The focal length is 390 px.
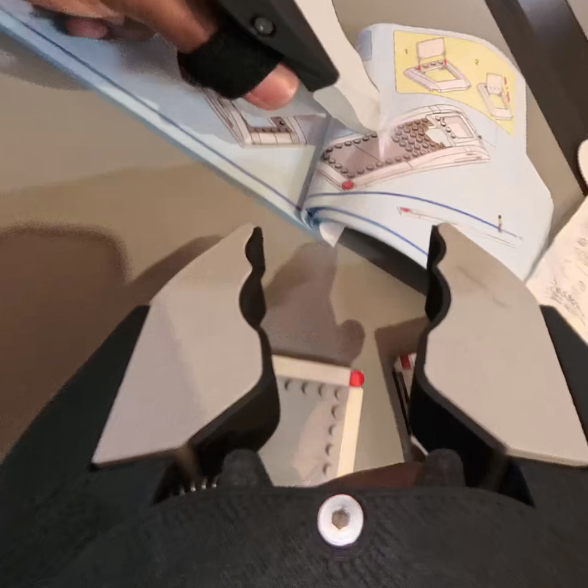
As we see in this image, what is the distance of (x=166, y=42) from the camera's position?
0.649 feet

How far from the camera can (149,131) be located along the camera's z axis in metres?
0.193

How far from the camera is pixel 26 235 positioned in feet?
0.567

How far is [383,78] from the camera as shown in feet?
0.645

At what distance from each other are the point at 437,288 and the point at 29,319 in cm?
15.6

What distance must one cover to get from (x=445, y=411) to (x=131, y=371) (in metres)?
0.059

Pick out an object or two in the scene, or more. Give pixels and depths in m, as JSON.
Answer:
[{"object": "red stud", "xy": [357, 378], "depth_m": 0.193}, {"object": "booklet", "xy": [462, 171], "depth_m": 0.192}]

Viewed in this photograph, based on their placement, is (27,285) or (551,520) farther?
(27,285)

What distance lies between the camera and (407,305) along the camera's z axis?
8.50 inches

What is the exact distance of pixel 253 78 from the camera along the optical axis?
139mm

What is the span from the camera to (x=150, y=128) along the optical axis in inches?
7.62

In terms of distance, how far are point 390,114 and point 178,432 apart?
184mm

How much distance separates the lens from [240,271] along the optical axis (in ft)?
0.345

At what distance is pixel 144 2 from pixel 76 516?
5.36 inches

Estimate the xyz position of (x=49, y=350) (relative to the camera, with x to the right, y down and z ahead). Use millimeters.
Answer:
(-91, 20, 169)

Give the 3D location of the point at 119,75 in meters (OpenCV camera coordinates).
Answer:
(-0.081, -0.106, 0.188)
